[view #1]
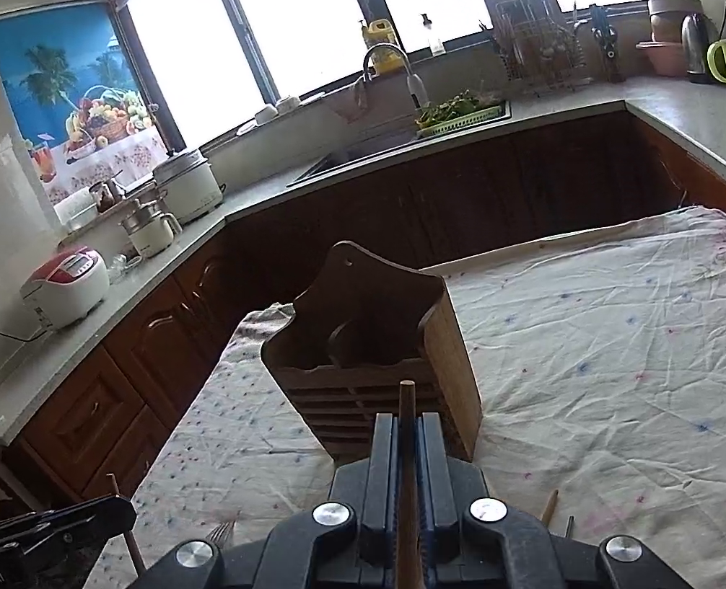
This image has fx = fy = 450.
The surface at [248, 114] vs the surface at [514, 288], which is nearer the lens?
surface at [514, 288]

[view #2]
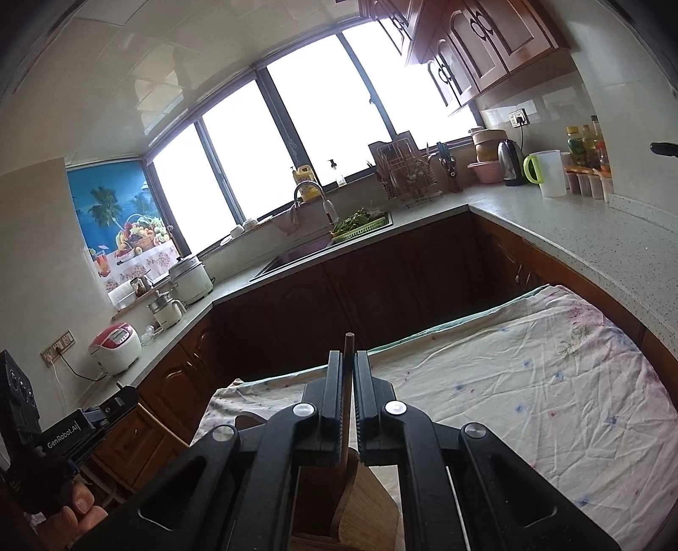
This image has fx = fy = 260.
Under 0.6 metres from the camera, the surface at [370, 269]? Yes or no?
No

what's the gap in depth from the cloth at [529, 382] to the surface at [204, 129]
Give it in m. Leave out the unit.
1.38

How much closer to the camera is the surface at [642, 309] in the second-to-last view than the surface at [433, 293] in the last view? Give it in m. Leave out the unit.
0.79

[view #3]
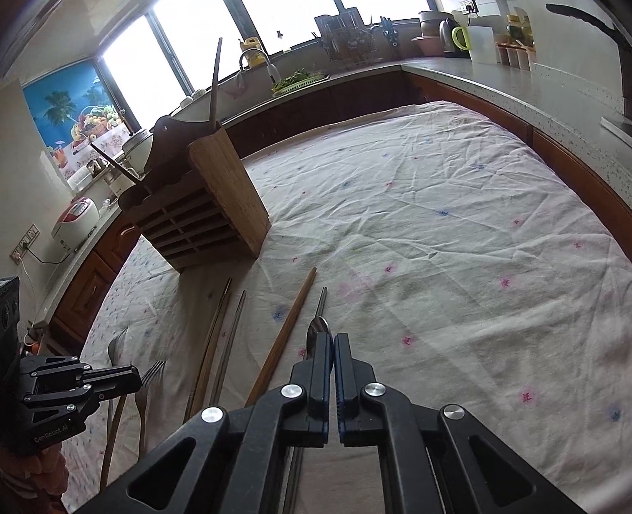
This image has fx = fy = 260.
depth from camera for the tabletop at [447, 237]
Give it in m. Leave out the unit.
0.20

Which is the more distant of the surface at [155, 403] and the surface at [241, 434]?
surface at [155, 403]

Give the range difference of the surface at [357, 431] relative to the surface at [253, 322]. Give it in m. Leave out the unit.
-0.15

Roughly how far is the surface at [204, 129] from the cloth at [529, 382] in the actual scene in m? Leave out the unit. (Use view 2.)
2.46

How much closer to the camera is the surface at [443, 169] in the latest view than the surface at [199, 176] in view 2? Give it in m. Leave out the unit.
1.55

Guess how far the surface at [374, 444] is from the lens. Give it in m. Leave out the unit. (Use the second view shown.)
0.07

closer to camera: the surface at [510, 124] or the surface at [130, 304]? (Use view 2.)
surface at [510, 124]

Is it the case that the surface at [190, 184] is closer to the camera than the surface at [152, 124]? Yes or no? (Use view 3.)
Yes

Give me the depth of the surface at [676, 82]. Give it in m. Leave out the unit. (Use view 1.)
1.04

